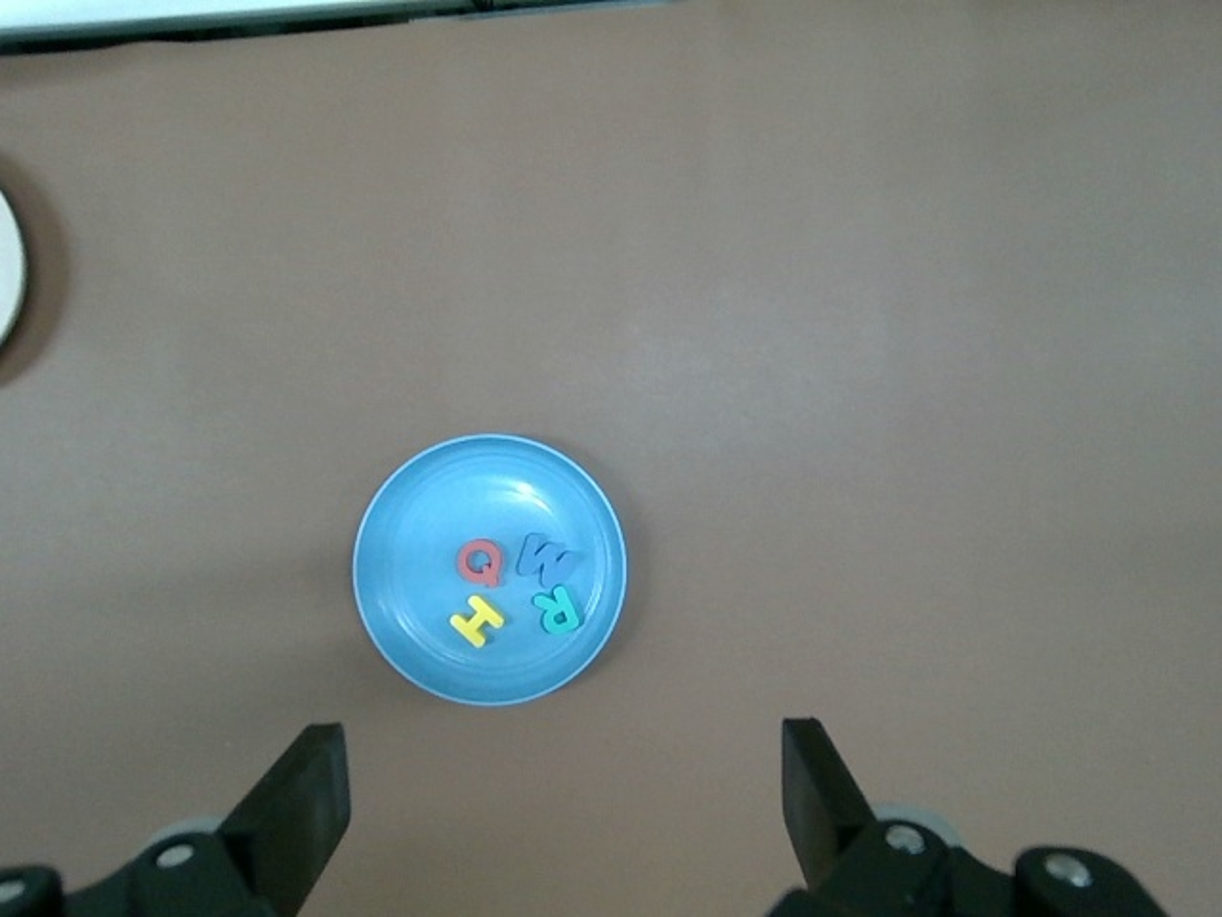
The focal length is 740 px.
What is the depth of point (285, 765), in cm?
12.9
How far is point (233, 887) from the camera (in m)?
0.10
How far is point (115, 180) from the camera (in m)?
0.55
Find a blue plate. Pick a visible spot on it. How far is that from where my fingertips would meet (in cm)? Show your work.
Where the fingertips would meet: pixel (566, 730), depth ~ 16.4 cm
Blue plate: pixel (485, 631), depth ~ 55.1 cm
Ahead = object depth - fingertip depth = 55.1 - 16.4 = 38.7 cm
Right of the fingertips ~ -8.6 cm
Down from the fingertips ~ 6.7 cm
Straight-line distance = sqrt(ahead**2 + right**2 + down**2) = sqrt(38.7**2 + (-8.6)**2 + 6.7**2) = 40.2 cm
